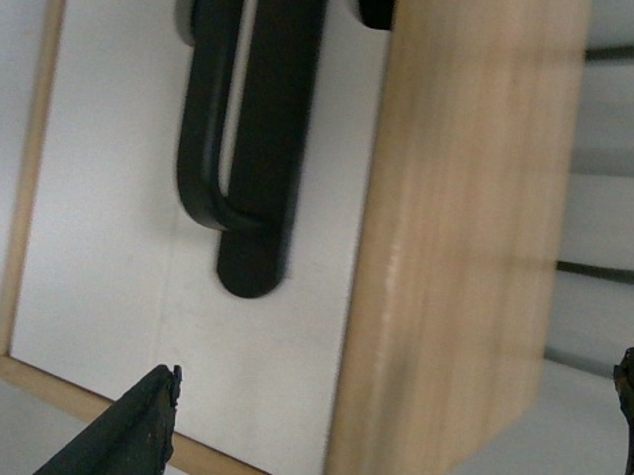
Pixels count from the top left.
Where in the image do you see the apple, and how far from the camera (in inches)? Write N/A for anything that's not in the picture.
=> N/A
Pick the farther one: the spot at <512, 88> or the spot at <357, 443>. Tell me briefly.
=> Probably the spot at <512, 88>.
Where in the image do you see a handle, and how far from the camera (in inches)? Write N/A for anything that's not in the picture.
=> <265, 92>, 7 inches
